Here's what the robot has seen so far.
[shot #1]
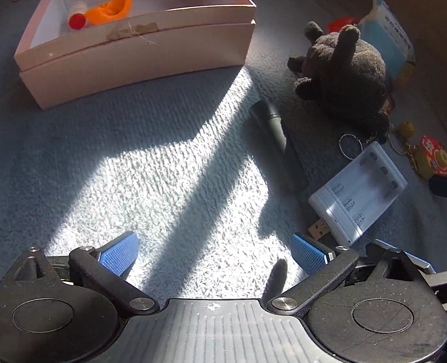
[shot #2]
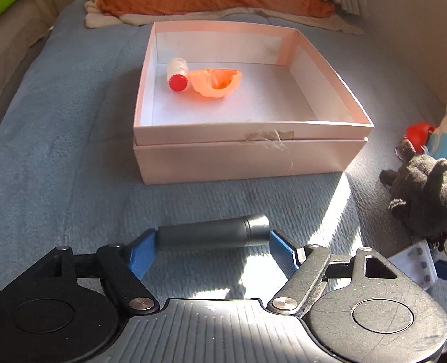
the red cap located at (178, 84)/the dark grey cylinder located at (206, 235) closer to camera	The dark grey cylinder
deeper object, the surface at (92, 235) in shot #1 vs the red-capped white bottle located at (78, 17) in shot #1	The red-capped white bottle located at (78, 17) in shot #1
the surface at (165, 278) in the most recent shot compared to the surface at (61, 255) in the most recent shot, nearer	The surface at (61, 255) in the most recent shot
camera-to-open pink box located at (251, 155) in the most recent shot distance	18.8 cm
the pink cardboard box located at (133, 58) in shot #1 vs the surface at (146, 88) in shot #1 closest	The pink cardboard box located at (133, 58) in shot #1
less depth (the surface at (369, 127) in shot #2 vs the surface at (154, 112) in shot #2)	The surface at (369, 127) in shot #2
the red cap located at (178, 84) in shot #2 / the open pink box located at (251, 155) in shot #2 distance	13.7 cm
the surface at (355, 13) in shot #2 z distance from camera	46.6 cm
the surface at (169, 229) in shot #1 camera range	15.9 cm
